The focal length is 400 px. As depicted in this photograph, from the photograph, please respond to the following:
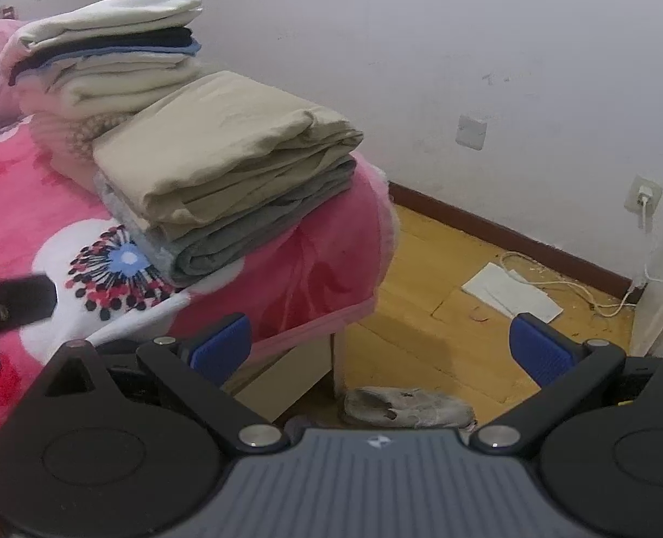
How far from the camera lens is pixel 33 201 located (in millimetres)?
498

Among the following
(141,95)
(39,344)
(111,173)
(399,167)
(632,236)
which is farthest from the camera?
(399,167)

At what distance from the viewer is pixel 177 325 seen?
370mm

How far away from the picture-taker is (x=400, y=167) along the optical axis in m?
1.357

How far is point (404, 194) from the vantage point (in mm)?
1389

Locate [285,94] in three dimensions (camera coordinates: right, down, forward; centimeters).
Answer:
(-6.1, -21.5, 47.3)

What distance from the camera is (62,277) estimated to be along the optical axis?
1.127 ft

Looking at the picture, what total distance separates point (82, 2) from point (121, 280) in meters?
2.833

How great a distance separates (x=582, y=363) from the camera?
0.239 feet

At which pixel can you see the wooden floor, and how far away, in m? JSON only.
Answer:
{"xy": [427, 277], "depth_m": 1.142}

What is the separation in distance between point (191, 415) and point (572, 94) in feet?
3.657

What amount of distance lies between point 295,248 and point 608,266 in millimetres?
1019

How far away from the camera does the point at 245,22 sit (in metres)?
1.493

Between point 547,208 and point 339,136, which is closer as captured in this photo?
point 339,136

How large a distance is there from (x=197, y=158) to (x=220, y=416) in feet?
0.987

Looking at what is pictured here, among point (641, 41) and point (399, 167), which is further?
point (399, 167)

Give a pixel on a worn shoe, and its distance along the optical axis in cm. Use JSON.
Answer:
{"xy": [408, 407], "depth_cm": 76.3}

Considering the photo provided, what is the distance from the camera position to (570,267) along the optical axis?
1084 millimetres

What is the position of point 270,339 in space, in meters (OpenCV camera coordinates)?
(-0.072, 0.082, 0.467)
